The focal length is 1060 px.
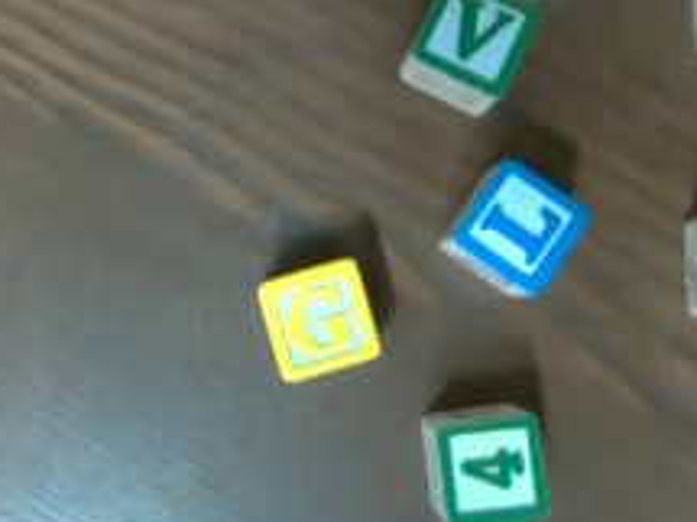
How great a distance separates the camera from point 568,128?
34.8 centimetres

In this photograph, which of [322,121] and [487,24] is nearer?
[487,24]

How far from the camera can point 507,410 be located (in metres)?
0.33

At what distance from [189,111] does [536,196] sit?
113 mm

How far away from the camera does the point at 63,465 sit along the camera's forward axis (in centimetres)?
33.3

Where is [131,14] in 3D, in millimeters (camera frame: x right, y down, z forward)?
(-72, -81, 340)

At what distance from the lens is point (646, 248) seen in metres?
0.35

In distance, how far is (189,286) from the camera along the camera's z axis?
0.34 metres

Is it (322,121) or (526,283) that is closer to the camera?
(526,283)

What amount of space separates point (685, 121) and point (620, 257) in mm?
49

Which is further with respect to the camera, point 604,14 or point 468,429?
point 604,14

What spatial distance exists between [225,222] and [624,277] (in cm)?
12.9

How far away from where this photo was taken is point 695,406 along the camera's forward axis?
34.8 cm

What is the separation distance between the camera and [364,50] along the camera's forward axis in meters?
0.34

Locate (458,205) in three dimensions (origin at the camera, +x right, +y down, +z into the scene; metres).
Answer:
(0.035, -0.018, 0.345)

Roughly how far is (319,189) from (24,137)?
9.8 cm

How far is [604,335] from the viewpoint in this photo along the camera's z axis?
347 millimetres

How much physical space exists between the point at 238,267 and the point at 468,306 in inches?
2.95

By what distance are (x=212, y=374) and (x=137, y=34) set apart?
114 millimetres

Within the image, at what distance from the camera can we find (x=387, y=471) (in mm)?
340

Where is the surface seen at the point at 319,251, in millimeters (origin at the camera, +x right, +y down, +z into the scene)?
(-10, -3, 342)
